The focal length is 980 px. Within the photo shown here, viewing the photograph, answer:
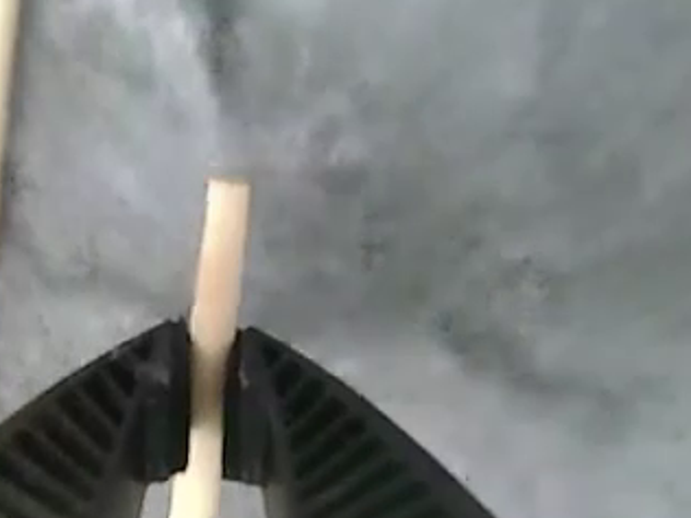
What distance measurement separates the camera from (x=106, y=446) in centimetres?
10.5

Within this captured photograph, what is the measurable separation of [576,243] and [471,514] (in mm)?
46

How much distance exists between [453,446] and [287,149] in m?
0.047

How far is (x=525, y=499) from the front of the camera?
0.141m

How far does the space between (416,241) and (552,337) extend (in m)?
0.022

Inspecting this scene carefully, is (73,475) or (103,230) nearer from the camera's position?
(73,475)

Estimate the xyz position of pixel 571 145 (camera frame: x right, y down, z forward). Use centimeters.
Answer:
(2.9, -1.4, 12.7)

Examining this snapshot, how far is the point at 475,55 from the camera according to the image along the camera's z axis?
0.124 meters

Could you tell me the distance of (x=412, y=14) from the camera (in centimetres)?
12.2

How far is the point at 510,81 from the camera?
124 millimetres

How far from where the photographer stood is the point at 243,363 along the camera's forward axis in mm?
118

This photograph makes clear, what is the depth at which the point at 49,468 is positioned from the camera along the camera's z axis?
0.326ft

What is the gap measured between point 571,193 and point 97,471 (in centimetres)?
6.8

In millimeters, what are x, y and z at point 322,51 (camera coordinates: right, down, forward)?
(-3, -26, 124)

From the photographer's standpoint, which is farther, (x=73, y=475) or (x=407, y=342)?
(x=407, y=342)

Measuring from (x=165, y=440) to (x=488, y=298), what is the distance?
47 millimetres

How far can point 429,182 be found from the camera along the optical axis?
129 mm

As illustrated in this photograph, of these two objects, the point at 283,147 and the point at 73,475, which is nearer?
the point at 73,475

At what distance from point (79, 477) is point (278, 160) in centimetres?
4.9

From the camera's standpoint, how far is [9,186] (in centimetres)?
13.2

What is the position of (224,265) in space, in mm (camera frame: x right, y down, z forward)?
(-16, 1, 133)
